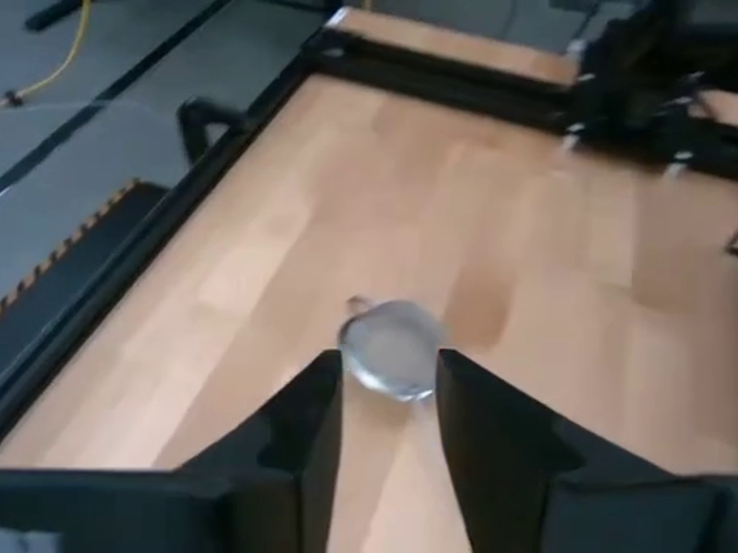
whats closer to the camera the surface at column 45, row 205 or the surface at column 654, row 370 The surface at column 654, row 370.
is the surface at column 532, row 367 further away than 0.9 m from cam No.
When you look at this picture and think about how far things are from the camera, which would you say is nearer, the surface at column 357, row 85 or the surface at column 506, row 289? The surface at column 506, row 289.
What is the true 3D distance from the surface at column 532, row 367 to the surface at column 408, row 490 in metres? 0.134 m.
